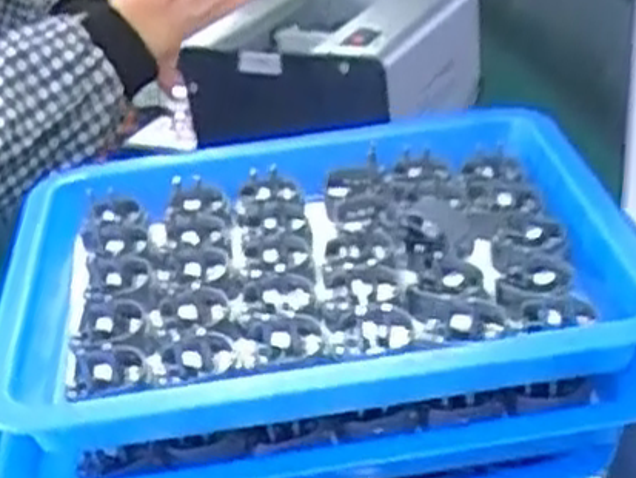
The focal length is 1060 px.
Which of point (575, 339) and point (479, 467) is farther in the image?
point (479, 467)

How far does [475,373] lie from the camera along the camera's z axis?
32.0cm

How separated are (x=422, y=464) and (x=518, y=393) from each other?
0.129ft

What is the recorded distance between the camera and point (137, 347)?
14.25 inches

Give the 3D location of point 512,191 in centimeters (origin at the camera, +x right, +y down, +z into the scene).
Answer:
(7.6, -1.8, 41.9)

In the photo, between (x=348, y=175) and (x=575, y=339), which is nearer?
(x=575, y=339)

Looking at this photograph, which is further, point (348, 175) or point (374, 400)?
point (348, 175)

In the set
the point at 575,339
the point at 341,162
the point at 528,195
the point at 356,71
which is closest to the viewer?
the point at 575,339

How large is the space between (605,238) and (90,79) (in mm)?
424

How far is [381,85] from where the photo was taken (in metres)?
0.563

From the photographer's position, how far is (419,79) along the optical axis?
2.153 ft

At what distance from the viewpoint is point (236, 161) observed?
0.452 m

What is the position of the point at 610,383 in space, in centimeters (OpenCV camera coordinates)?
(9.4, 4.6, 34.1)

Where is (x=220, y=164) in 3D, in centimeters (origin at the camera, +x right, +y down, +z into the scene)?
(-4.1, -3.2, 45.6)

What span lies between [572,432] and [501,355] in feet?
0.128

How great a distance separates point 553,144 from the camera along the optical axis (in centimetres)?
44.6

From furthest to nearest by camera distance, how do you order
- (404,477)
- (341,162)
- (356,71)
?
1. (356,71)
2. (341,162)
3. (404,477)

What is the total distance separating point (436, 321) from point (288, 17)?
33.6 centimetres

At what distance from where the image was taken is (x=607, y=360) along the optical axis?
1.080ft

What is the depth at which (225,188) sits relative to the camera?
454 mm

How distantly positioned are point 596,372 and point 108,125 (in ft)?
1.480

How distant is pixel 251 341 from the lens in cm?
35.8

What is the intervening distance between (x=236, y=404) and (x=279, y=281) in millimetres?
78
